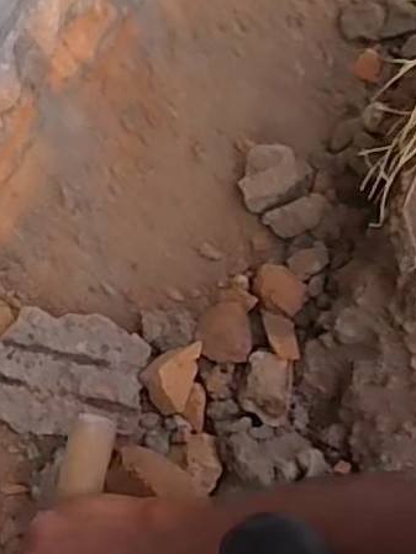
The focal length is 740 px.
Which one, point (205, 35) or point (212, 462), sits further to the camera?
point (205, 35)

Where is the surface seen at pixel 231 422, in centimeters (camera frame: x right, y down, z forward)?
(2.3, 13.9, 70.1)

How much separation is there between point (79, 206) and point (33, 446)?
0.245m

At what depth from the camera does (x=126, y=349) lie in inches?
27.97

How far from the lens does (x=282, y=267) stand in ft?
2.375

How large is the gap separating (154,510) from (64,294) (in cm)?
33.8

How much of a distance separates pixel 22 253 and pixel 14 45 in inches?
9.03

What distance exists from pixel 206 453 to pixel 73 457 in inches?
7.84

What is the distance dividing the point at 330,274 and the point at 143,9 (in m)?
0.339

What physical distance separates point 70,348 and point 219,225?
0.199 m

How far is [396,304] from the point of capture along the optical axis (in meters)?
0.607

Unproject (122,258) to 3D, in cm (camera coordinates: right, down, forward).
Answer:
(-8.8, -1.9, 76.6)

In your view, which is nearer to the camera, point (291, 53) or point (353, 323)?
point (353, 323)

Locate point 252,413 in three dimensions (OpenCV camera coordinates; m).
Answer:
(0.042, 0.128, 0.691)

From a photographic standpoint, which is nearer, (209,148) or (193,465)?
(193,465)

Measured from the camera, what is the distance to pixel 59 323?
70.8 centimetres

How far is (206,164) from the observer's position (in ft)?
2.575

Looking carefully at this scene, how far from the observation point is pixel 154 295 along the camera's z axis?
754 millimetres

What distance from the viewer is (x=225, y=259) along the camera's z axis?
29.98 inches

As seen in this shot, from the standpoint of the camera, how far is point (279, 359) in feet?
2.266

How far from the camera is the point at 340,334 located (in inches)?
26.64
